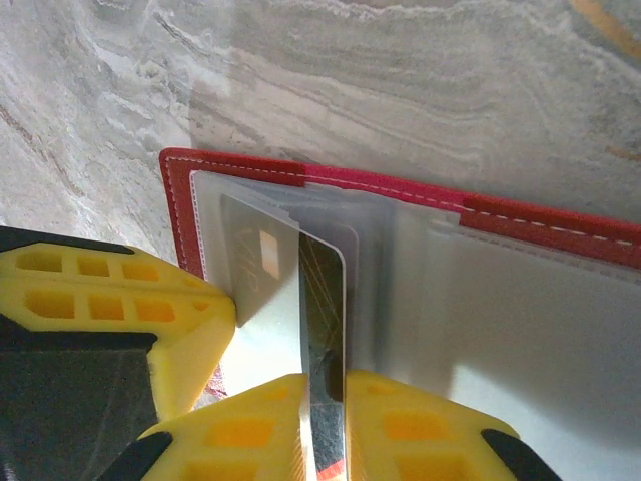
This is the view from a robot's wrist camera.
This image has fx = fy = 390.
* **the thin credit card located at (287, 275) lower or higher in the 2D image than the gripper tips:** Higher
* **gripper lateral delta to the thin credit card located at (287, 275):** Left 0.4 inches
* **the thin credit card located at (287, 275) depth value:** 4.2 inches
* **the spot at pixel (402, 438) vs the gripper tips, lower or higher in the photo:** Lower
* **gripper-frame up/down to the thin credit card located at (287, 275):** Up 0.7 inches
